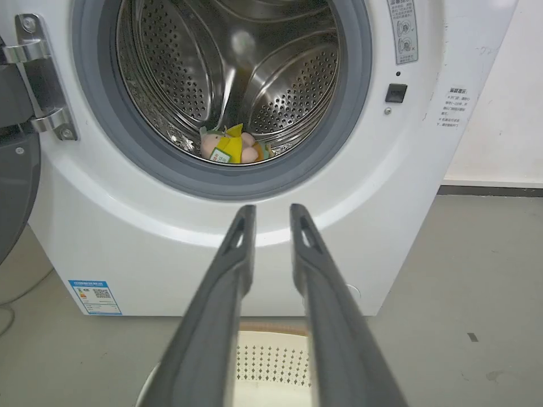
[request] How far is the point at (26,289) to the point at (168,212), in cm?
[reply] 49.7
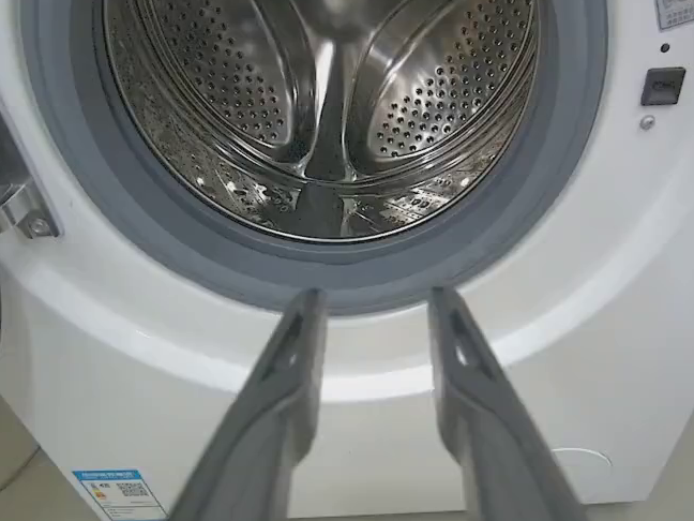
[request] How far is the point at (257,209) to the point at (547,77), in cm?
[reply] 27.7
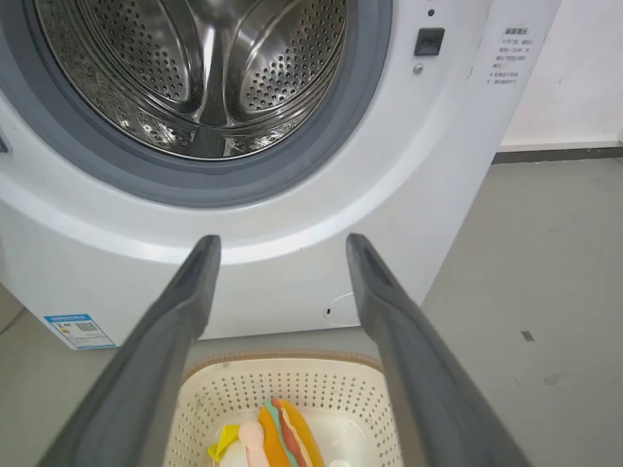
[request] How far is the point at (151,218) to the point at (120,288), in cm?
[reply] 12.8
